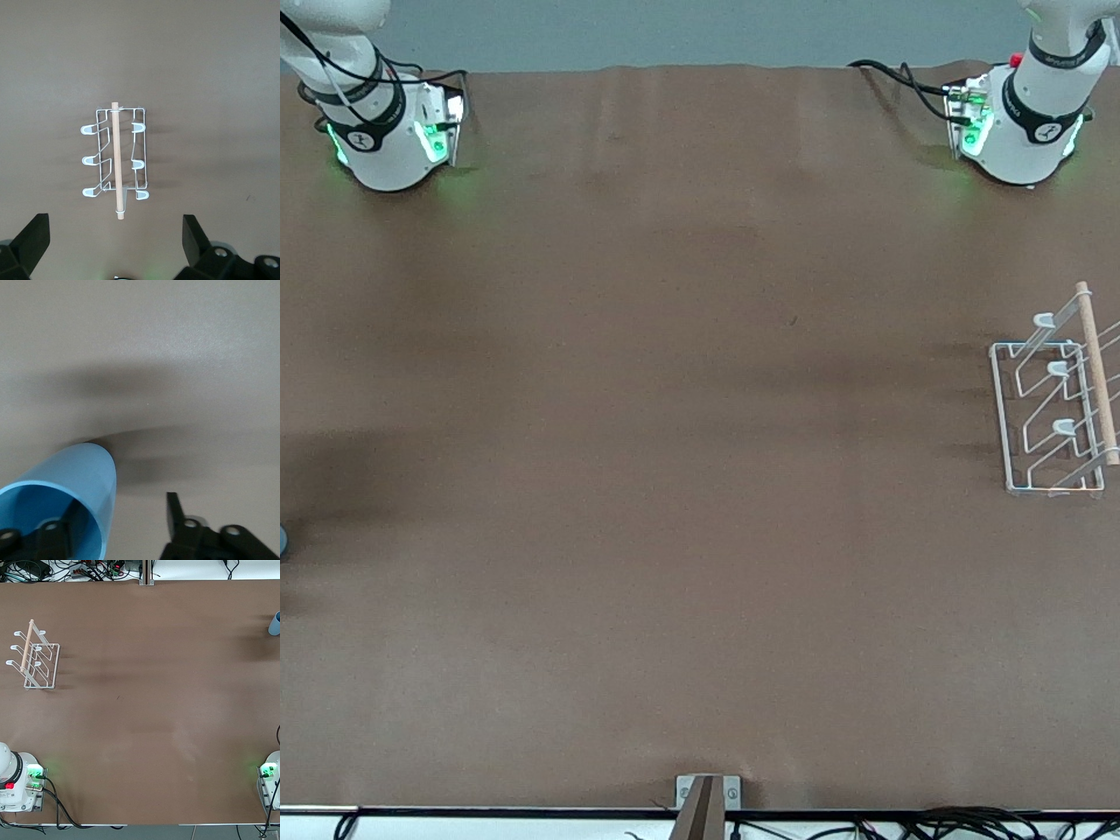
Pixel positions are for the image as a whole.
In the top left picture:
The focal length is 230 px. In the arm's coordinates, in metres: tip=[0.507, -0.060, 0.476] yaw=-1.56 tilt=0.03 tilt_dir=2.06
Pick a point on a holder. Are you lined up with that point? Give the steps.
Holder: pixel (138, 164)
Where the gripper would land: (131, 146)
Offset right in the picture ≈ 0.018 m
Offset up in the picture ≈ -0.019 m
Picture right, in the arm's axes = (cos(yaw), sin(yaw)) = (cos(-1.56), sin(-1.56)) = (0.011, -1.000)
Picture up, in the arm's axes = (-sin(yaw), cos(yaw)) = (1.000, 0.011)
Move = offset right × picture right + offset up × picture up = 0.018 × (0.011, -1.000) + (-0.019) × (1.000, 0.011) = (-0.019, -0.018) m
Goal = tip + move = (0.507, -0.060) + (-0.019, -0.018) = (0.488, -0.078) m
Distance to move = √((-0.019)² + (-0.018)²) = 0.026 m
Lined up (within 0.02 m)? 0.026 ≥ 0.02, so no
